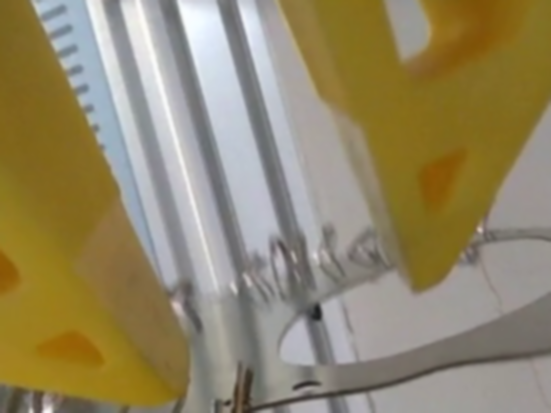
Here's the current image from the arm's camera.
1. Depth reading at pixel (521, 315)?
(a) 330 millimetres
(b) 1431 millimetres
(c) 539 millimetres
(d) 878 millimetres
(a)
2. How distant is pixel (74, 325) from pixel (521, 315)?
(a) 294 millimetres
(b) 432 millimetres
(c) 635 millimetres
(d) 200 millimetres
(a)
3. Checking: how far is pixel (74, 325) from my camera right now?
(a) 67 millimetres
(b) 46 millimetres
(a)
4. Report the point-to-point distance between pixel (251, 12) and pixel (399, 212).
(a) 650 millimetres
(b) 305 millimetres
(b)
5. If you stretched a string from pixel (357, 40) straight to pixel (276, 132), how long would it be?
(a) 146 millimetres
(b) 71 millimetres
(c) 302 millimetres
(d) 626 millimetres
(c)
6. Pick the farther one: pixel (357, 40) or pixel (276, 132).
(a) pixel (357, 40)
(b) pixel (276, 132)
(b)
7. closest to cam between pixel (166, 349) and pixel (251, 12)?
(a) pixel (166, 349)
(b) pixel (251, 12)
(a)
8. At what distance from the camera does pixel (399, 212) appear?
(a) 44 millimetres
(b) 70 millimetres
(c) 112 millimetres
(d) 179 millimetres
(b)
